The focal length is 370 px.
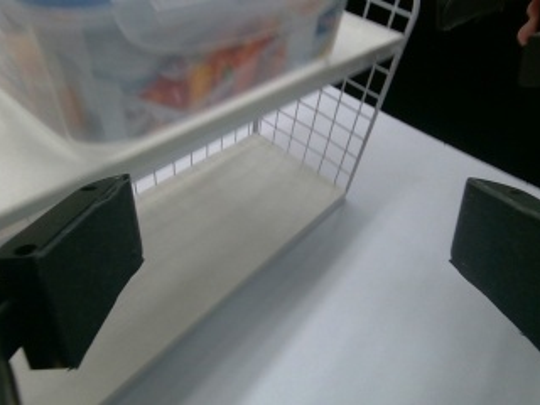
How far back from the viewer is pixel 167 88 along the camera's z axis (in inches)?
6.37

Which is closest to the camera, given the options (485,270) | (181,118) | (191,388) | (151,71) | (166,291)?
(485,270)

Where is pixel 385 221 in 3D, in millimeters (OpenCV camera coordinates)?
(137, 23, 432)

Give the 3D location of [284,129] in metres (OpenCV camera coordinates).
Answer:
(0.021, -0.106, 0.528)

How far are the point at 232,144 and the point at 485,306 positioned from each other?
0.340m

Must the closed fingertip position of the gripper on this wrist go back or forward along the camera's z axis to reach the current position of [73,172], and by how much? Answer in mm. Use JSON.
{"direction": "forward", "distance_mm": 46}

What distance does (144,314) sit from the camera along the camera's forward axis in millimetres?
299

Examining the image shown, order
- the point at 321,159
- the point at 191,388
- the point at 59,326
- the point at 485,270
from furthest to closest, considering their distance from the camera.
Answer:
the point at 321,159
the point at 191,388
the point at 485,270
the point at 59,326

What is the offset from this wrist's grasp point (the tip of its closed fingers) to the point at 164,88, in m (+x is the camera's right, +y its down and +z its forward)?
(-0.057, -0.057, 0.048)

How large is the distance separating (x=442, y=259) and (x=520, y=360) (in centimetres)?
11.5

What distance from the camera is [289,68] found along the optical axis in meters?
0.221

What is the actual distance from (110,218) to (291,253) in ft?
1.004

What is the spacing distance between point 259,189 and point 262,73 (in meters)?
0.223

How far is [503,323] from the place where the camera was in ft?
1.168

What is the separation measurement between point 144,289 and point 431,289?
0.918 ft

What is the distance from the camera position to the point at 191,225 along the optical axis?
370 millimetres

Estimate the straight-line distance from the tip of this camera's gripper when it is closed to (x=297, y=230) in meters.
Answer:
0.272

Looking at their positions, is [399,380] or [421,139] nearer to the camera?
[399,380]

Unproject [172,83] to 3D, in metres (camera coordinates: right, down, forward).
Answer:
(-0.043, -0.053, 0.162)

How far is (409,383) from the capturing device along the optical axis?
0.302m

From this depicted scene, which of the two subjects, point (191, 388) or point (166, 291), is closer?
point (191, 388)

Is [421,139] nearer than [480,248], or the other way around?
[480,248]

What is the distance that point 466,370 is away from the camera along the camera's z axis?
31.7 centimetres

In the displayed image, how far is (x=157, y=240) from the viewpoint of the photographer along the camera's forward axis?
351 millimetres

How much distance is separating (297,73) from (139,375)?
0.797 ft

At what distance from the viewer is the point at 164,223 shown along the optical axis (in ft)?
1.207

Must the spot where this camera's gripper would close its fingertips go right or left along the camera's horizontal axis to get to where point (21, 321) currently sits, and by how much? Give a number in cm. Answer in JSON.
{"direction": "left", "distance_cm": 5.6}
